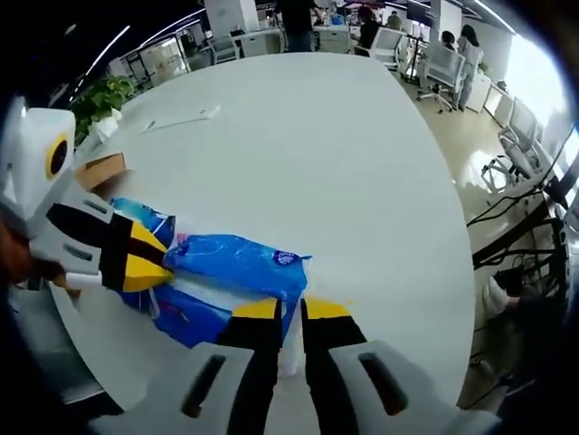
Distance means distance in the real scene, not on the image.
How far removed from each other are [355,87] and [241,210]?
0.398m

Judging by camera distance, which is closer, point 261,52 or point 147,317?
point 147,317

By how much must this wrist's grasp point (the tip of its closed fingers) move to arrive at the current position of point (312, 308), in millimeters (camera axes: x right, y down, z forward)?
(0, -7, -39)

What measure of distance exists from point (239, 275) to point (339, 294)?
0.089 meters

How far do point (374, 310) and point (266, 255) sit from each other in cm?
10.8

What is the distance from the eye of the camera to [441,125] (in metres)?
1.481

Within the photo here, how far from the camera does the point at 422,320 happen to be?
0.413 ft

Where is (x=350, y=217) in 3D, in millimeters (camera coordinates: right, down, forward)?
(63, 3, 192)

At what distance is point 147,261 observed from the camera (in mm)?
115

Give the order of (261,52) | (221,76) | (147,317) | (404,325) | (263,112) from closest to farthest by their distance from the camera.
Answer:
(404,325)
(147,317)
(263,112)
(221,76)
(261,52)

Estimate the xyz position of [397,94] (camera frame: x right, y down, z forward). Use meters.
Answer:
(0.263, -0.292, 0.345)

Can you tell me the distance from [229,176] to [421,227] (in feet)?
0.802

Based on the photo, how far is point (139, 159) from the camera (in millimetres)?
318

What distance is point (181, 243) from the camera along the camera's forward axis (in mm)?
139

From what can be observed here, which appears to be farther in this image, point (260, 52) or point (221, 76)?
point (260, 52)

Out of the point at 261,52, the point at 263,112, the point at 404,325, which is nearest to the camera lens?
the point at 404,325

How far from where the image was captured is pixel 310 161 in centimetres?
23.9

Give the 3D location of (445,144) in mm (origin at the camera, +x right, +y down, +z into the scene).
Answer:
(1529, -684, 1317)

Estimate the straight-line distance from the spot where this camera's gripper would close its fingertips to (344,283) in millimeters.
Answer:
49

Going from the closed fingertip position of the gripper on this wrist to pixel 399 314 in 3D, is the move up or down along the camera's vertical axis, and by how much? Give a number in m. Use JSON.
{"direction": "down", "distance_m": 0.035}

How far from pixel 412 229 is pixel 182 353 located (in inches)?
10.84

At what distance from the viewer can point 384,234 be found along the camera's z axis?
0.581 feet

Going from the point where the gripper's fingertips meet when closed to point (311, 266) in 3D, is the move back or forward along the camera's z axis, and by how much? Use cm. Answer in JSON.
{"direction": "forward", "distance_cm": 4.3}

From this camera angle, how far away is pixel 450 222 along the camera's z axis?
0.562 feet

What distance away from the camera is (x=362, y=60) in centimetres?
53.4

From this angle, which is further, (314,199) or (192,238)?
(314,199)

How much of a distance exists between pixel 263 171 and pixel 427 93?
9.484 feet
